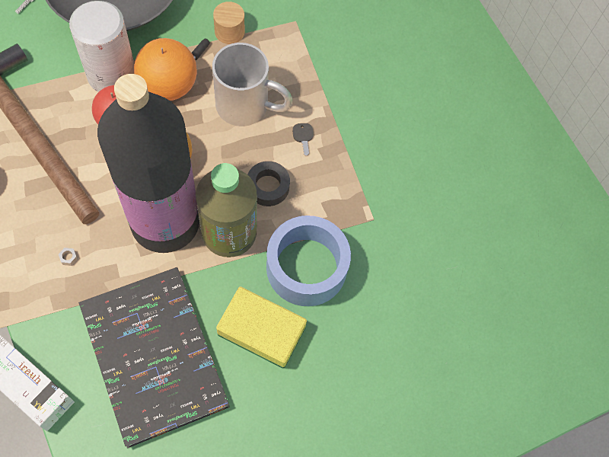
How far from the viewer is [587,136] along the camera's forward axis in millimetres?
1083

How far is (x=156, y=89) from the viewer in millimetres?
1057

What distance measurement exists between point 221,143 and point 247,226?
6.83 inches

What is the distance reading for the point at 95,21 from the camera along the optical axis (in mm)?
1006

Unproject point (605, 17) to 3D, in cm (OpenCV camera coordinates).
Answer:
(35.2, -24.7, 95.7)

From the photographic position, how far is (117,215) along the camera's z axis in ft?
3.41

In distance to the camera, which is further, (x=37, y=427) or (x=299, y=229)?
(x=37, y=427)

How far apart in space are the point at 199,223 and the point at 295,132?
18.2 cm

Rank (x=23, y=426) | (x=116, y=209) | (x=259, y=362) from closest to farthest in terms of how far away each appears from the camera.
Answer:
1. (x=259, y=362)
2. (x=116, y=209)
3. (x=23, y=426)

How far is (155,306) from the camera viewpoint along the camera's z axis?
98.0cm

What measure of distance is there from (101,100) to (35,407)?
386 millimetres

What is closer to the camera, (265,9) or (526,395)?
(526,395)

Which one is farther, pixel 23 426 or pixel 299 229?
pixel 23 426

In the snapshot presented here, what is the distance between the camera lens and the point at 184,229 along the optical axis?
98.5 centimetres

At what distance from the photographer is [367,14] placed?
3.881 feet

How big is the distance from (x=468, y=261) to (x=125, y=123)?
485 millimetres

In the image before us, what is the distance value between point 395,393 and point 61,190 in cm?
48.3

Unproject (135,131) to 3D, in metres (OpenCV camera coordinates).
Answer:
(-0.162, -0.093, 0.782)

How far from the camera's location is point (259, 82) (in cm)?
102.3

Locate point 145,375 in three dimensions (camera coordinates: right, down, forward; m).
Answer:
(-0.185, 0.171, 0.947)

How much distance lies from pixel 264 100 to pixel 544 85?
15.36 inches

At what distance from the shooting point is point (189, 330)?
97.1 cm

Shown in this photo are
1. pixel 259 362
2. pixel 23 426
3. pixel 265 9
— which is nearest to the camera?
pixel 259 362
